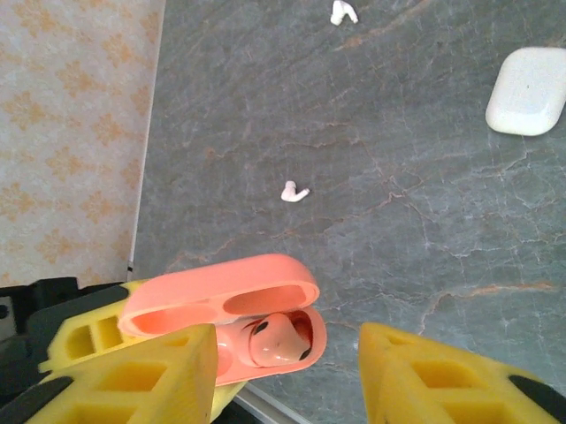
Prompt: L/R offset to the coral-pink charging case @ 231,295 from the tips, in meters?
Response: 0.016 meters to the left

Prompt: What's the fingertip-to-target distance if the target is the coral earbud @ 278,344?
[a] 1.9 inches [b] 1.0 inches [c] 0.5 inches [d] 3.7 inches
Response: c

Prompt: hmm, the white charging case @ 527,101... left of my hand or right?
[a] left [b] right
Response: b

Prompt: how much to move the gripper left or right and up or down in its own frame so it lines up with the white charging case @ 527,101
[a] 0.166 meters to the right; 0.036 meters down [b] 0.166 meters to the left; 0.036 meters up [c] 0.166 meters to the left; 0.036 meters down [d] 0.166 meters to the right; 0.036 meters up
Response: d

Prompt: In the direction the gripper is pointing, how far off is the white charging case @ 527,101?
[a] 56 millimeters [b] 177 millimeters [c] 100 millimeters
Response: b

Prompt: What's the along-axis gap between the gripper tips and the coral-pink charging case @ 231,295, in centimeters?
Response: 0.9 centimeters

